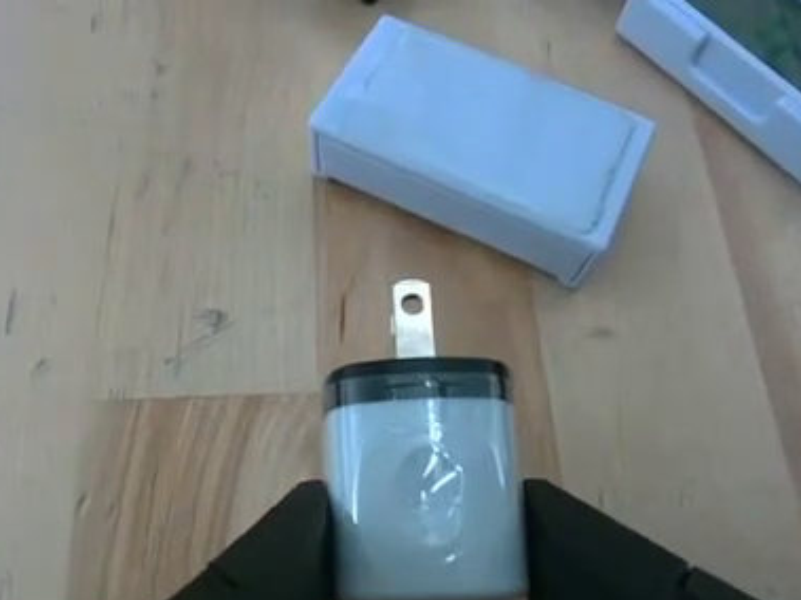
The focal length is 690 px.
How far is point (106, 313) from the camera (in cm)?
13.3
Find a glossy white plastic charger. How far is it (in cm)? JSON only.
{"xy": [423, 491], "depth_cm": 9.2}
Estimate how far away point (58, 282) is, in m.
0.135
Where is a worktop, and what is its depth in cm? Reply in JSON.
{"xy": [3, 381], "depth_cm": 12.7}
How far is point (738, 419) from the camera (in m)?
0.131
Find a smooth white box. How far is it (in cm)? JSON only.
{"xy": [485, 146], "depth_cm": 13.2}
